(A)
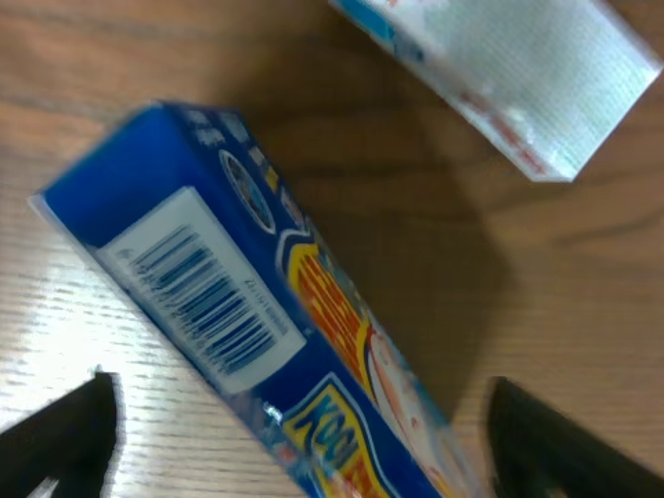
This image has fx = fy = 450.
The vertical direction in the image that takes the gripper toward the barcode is up.
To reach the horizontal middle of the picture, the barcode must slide right.
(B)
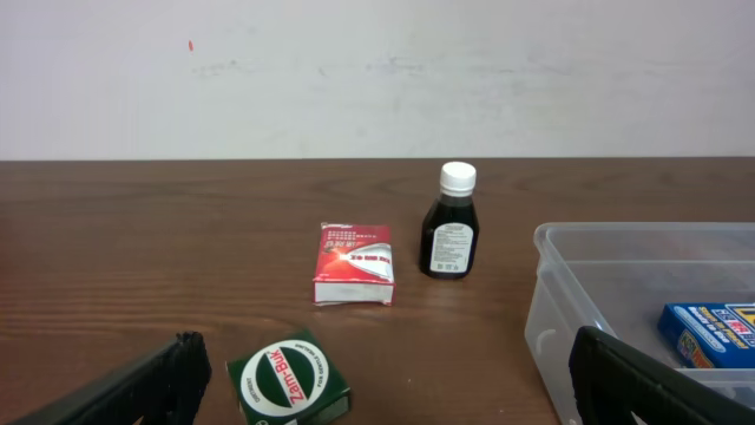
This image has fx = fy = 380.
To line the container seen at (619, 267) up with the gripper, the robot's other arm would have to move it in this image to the left.
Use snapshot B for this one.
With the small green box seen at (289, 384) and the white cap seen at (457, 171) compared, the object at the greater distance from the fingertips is the white cap.
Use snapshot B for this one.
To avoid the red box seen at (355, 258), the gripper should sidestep right.
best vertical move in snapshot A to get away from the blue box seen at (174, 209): down
